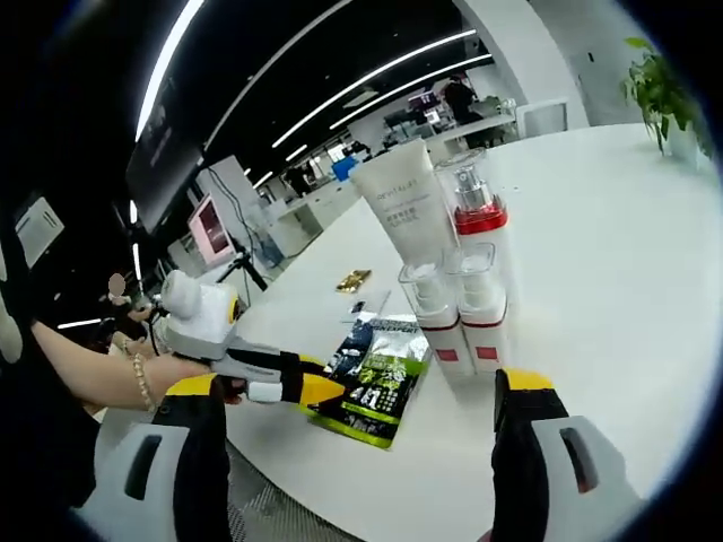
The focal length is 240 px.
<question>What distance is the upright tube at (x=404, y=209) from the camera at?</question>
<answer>166 millimeters</answer>
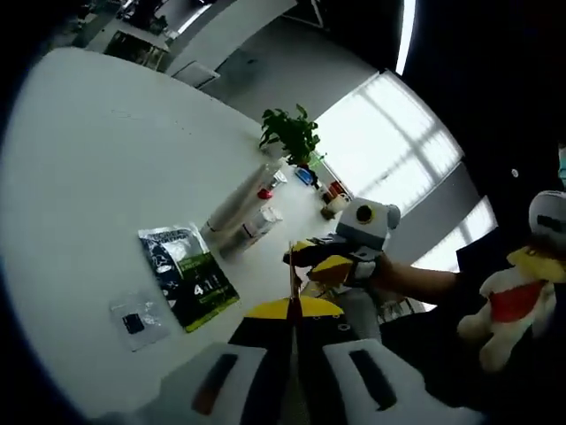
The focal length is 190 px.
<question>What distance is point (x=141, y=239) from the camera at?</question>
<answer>208 millimeters</answer>
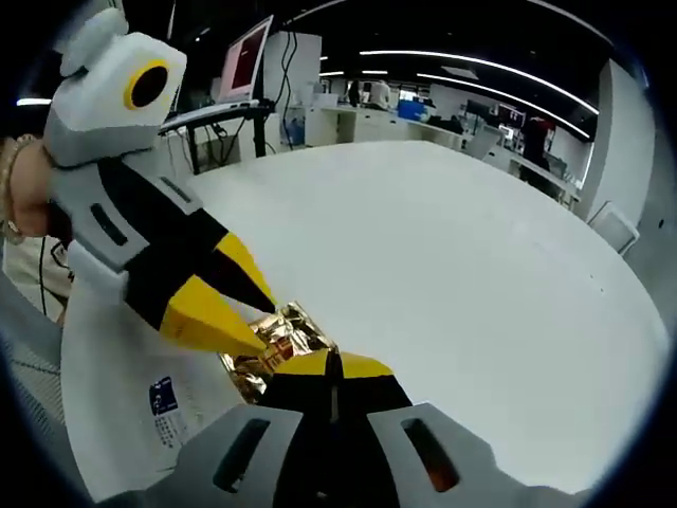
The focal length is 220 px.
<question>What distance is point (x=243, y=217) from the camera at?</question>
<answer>245 millimeters</answer>
